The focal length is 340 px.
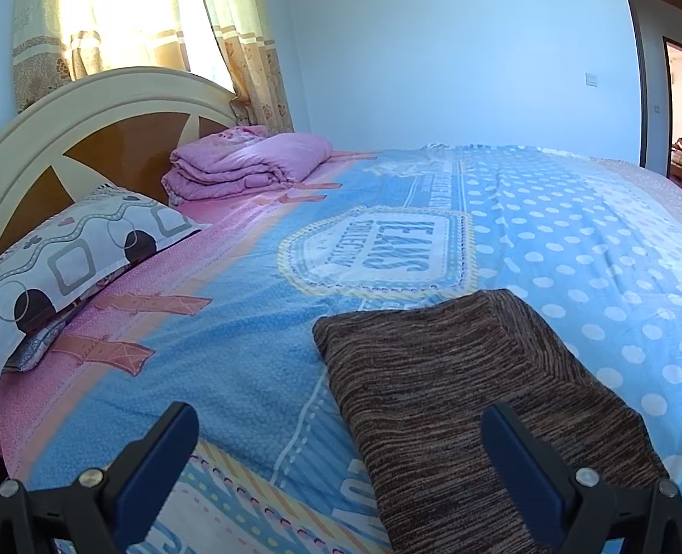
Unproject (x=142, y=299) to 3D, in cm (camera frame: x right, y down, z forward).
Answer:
(-31.3, 2.9, 47.4)

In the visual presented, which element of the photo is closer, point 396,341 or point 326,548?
point 326,548

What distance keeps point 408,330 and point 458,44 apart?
2267mm

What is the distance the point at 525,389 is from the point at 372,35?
2393 millimetres

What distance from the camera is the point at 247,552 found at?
0.159 meters

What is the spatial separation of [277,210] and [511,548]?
2.404 ft

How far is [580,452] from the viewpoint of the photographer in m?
0.165

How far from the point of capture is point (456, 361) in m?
0.256

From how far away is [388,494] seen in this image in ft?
0.530

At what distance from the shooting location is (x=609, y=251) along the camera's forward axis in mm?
431

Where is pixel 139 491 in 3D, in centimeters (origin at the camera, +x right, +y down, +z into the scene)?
(-4.9, 5.1, 6.0)

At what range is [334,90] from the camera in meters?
2.142

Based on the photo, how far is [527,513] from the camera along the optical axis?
6.2cm

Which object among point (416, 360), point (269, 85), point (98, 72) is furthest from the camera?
point (269, 85)

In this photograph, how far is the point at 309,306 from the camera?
1.323ft

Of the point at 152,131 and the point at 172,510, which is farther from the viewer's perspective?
the point at 152,131

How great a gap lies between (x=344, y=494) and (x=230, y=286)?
34.8 centimetres

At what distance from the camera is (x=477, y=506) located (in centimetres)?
14.5

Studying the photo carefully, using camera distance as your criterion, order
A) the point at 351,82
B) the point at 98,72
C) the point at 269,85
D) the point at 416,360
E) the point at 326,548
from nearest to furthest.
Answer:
1. the point at 326,548
2. the point at 416,360
3. the point at 98,72
4. the point at 269,85
5. the point at 351,82

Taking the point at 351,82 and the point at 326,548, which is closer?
the point at 326,548

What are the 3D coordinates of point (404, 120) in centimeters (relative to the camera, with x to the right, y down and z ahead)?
(42.7, -106.9, 211.2)

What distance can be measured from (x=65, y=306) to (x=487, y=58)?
7.955ft

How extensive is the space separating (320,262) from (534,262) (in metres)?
0.319
